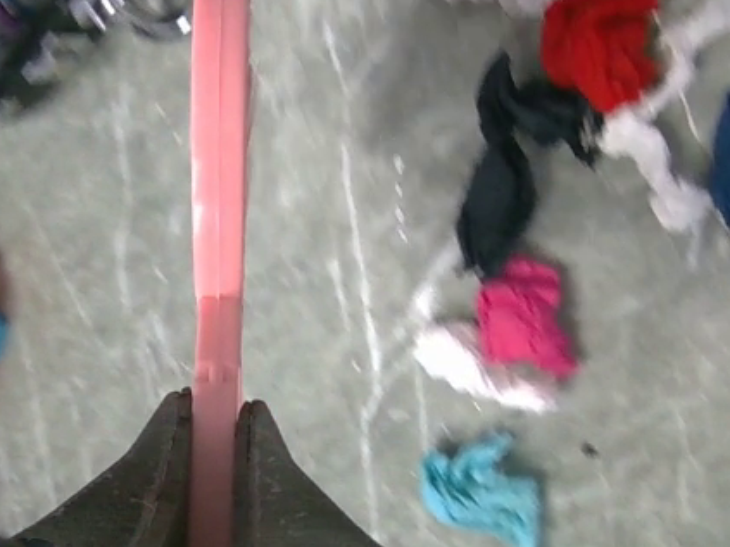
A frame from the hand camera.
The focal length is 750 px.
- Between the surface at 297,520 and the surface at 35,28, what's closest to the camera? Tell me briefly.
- The surface at 297,520, by the look of it.
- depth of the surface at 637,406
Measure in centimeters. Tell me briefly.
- The depth is 29.9 centimeters.
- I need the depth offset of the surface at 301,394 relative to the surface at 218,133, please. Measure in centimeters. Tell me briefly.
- The surface at 301,394 is farther by 22.7 centimeters.
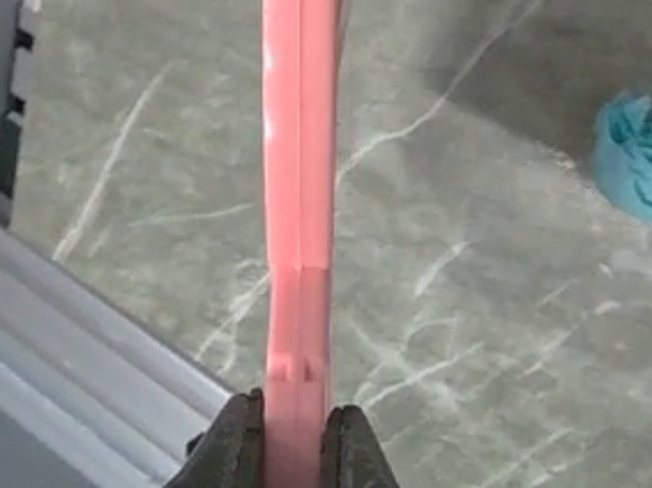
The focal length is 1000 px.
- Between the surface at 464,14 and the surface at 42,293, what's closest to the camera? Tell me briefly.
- The surface at 464,14, by the look of it.
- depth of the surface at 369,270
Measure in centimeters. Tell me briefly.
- The depth is 33.3 centimeters.
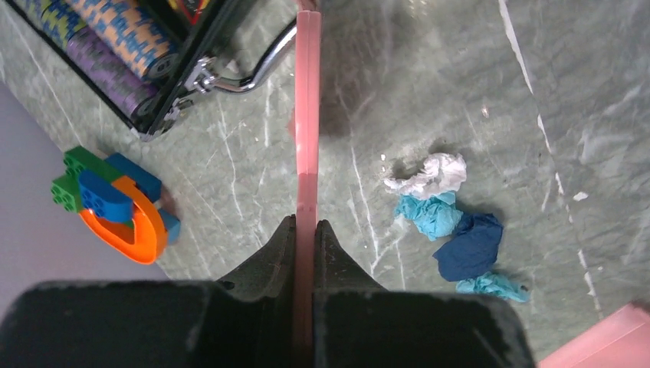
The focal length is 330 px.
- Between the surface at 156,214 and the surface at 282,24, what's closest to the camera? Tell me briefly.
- The surface at 282,24, by the look of it.
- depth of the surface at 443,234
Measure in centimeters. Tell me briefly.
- The depth is 23.7 centimeters.
